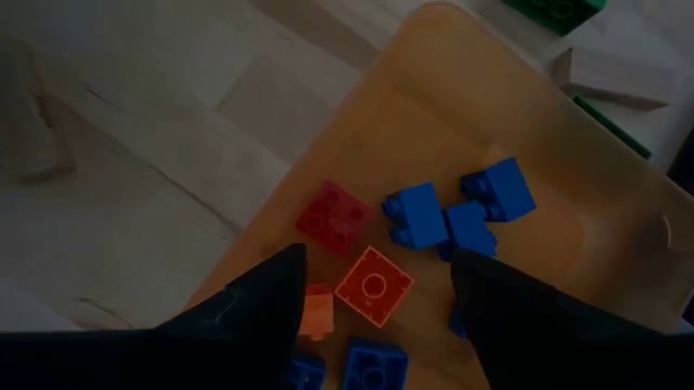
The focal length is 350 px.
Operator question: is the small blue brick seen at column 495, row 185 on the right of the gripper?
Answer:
yep
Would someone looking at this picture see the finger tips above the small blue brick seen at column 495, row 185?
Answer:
nope
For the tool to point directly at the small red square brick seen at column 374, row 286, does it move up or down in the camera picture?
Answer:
down
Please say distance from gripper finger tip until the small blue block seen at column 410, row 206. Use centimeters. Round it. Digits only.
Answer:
8
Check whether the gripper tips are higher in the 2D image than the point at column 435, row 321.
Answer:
yep
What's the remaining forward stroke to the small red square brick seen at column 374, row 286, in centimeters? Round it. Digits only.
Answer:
7
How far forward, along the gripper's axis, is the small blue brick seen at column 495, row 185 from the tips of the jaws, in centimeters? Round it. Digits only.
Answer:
9
